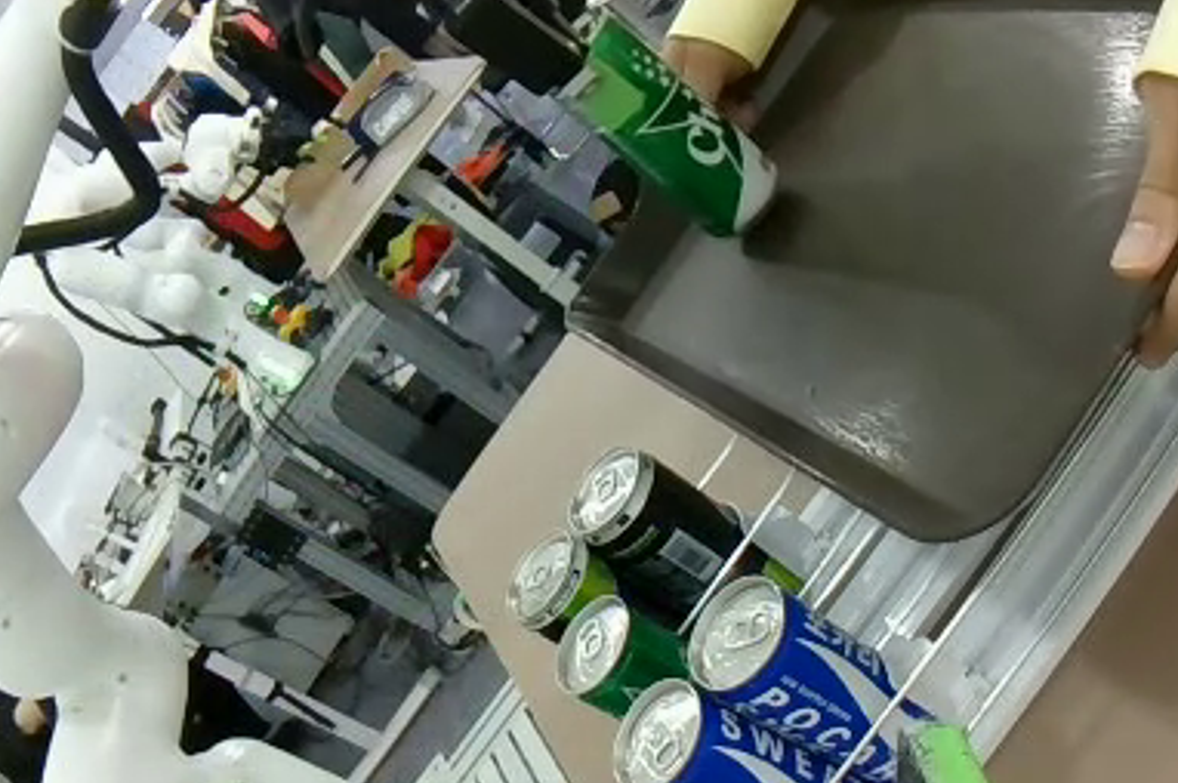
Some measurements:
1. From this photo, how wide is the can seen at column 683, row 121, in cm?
I'd estimate 5.0 centimeters.
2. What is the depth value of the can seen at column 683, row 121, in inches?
21.2 inches from the camera.
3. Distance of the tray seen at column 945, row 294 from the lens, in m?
The tray seen at column 945, row 294 sits about 0.483 meters away.
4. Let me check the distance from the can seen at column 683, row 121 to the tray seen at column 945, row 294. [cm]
15.9 centimeters
